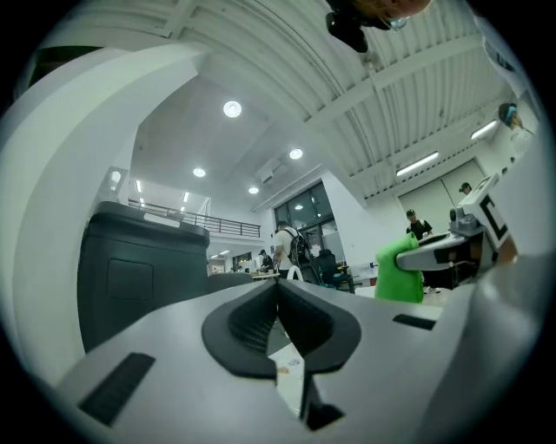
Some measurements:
Which lies at a shorter distance from the camera: the surface at x=200, y=186 or the surface at x=368, y=199?
The surface at x=368, y=199.
Which object has the greater depth, the surface at x=214, y=236 or the surface at x=354, y=182?
The surface at x=214, y=236.
What depth does the camera see the surface at x=254, y=228 at, in feet? Round it.
~23 feet.
From this vantage point, how far off is the surface at x=294, y=179, in feet? Round it.
~18 feet.
From this vantage point, how far off is the surface at x=310, y=173, in feet? Round it.
~17 feet.
How far apart, point to point, are the surface at x=354, y=182 and the surface at x=368, y=199, in feet? Round it.
~5 feet.
